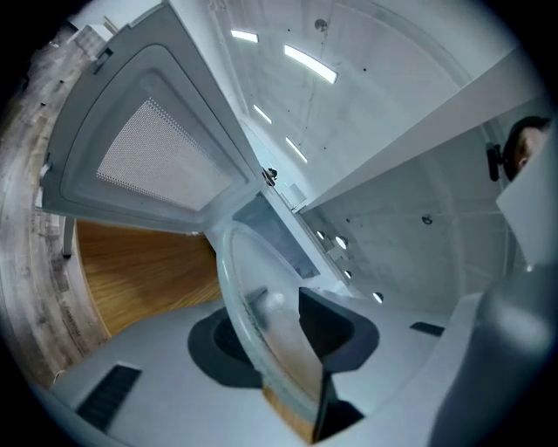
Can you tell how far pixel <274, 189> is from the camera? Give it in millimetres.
330
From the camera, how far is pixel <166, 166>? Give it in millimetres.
141
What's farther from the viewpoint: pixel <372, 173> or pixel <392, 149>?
pixel <372, 173>
